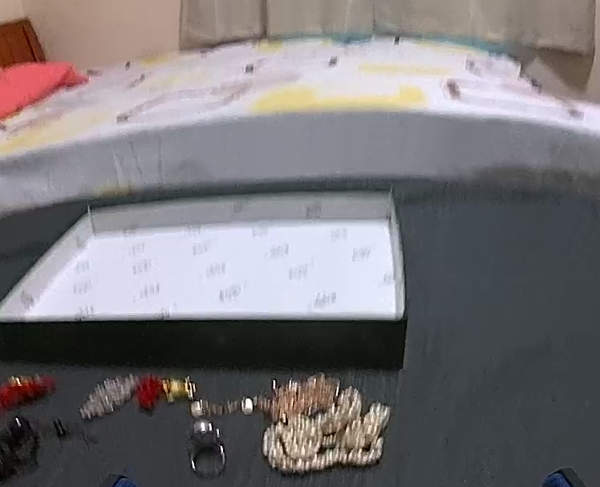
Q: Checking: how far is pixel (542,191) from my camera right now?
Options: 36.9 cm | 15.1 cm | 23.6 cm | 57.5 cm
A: 57.5 cm
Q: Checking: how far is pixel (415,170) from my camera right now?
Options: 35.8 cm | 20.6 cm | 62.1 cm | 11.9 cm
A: 62.1 cm
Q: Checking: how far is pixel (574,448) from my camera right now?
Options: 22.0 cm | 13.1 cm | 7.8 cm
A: 22.0 cm
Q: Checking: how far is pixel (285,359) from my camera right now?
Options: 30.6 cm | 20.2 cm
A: 30.6 cm
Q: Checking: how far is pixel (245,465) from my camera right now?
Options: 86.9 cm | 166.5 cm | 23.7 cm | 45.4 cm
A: 23.7 cm
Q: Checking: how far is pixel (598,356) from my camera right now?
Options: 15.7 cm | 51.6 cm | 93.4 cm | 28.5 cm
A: 28.5 cm
